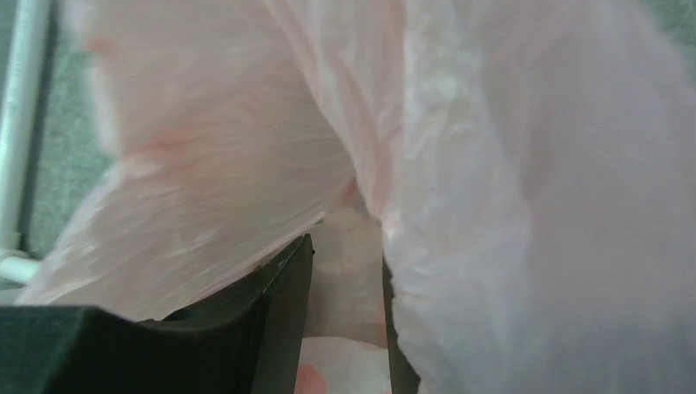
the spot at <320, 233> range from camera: 263 mm
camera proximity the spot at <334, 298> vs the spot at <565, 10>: the spot at <565, 10>
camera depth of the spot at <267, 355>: 81 mm
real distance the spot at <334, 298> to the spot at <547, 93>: 172 mm
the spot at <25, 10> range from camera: 408 mm
